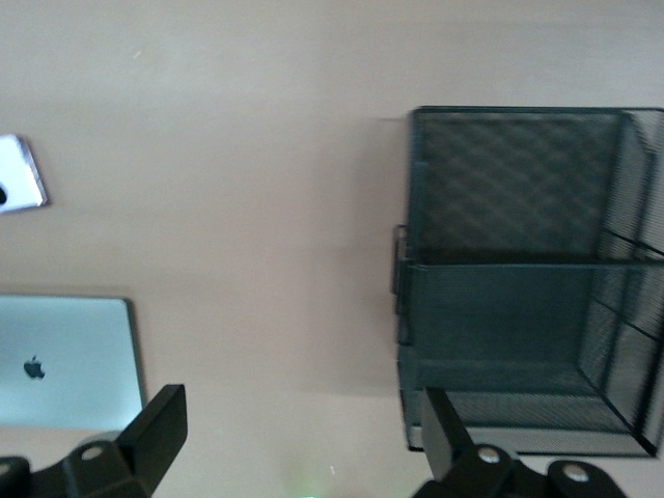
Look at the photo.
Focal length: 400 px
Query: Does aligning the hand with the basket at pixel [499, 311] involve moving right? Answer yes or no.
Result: Yes
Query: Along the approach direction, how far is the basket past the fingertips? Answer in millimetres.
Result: 345
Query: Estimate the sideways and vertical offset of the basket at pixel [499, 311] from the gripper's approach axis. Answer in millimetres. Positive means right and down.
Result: [226, 60]
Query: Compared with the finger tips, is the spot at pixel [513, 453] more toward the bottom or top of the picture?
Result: Bottom
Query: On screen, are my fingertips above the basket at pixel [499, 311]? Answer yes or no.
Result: No
